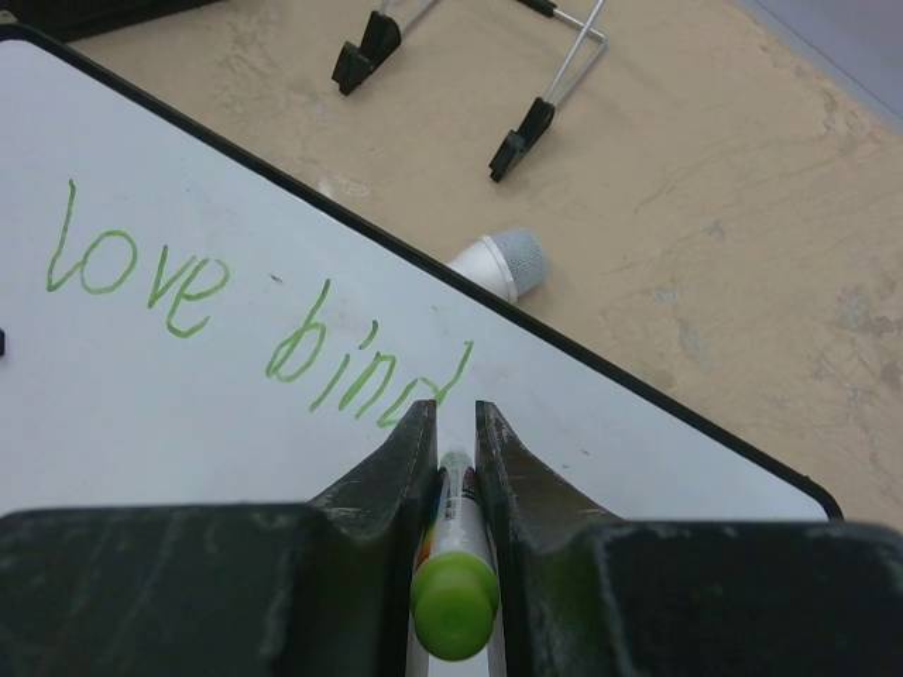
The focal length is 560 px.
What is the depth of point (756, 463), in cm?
22.9
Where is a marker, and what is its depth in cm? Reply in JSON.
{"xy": [456, 584], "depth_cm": 7.2}
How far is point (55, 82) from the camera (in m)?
0.221
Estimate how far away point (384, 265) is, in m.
0.226
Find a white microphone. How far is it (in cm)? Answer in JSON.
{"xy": [505, 261], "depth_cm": 35.3}
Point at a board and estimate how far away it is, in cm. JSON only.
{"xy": [220, 337], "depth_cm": 23.4}
